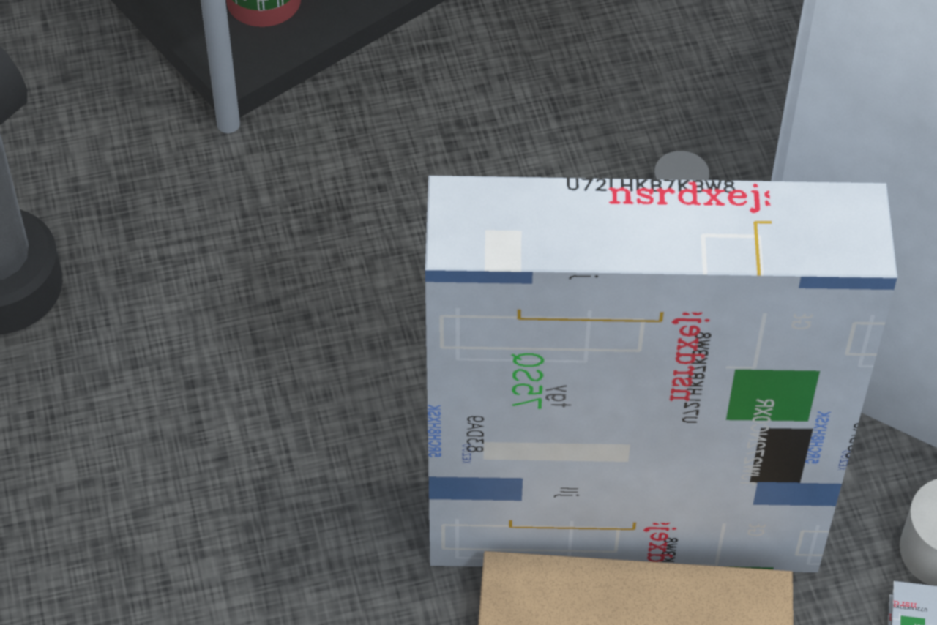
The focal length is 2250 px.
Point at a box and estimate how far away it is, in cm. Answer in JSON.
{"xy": [648, 364], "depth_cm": 106.3}
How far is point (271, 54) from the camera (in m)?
1.420
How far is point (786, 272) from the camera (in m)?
1.005
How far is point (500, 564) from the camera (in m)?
1.193
